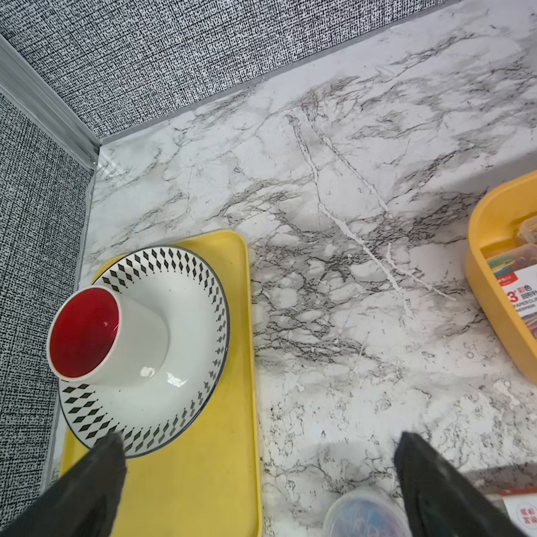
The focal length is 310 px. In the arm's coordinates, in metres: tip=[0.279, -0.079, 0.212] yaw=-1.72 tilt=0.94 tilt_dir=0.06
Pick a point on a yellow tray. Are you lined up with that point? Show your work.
Yellow tray: pixel (190, 499)
Spot straight below the gripper: (321, 435)
Offset right in the picture ≈ -0.120 m
Offset up in the picture ≈ -0.047 m
Picture right, in the arm's axes = (cos(yaw), sin(yaw)) = (cos(-1.72), sin(-1.72)) = (-0.149, -0.989)
Picture up, in the arm's axes = (-sin(yaw), cos(yaw)) = (0.989, -0.149)
Move = offset right × picture right + offset up × picture up = -0.120 × (-0.149, -0.989) + (-0.047) × (0.989, -0.149) = (-0.029, 0.126) m
New position = tip + move = (0.279, -0.079) + (-0.029, 0.126) = (0.250, 0.047) m
Length of the move = √((-0.029)² + 0.126²) = 0.129 m
Lined up (within 0.02 m)? 0.129 ≥ 0.02, so no
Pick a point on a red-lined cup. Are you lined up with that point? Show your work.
Red-lined cup: pixel (97, 320)
Spot straight below the gripper: (321, 435)
Offset right in the picture ≈ -0.209 m
Offset up in the picture ≈ 0.101 m
Picture right, in the arm's axes = (cos(yaw), sin(yaw)) = (cos(-1.72), sin(-1.72)) = (-0.149, -0.989)
Picture up, in the arm's axes = (-sin(yaw), cos(yaw)) = (0.989, -0.149)
Move = offset right × picture right + offset up × picture up = -0.209 × (-0.149, -0.989) + 0.101 × (0.989, -0.149) = (0.131, 0.192) m
New position = tip + move = (0.279, -0.079) + (0.131, 0.192) = (0.410, 0.113) m
Length of the move = √(0.131² + 0.192²) = 0.232 m
Lined up (within 0.02 m)? 0.232 ≥ 0.02, so no
